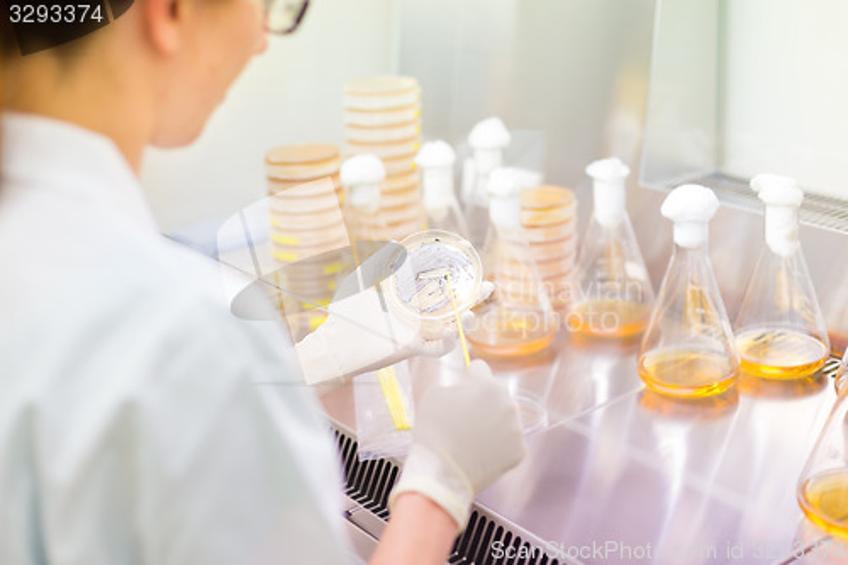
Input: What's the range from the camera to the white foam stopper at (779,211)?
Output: ~1.43 meters
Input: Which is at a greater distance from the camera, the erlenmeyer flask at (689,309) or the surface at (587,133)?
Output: The surface at (587,133)
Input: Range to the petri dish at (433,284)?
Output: ~1.29 meters
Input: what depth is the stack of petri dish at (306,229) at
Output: ~1.46 meters
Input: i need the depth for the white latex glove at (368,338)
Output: ~1.27 meters
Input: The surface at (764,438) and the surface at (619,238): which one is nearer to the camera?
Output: The surface at (764,438)
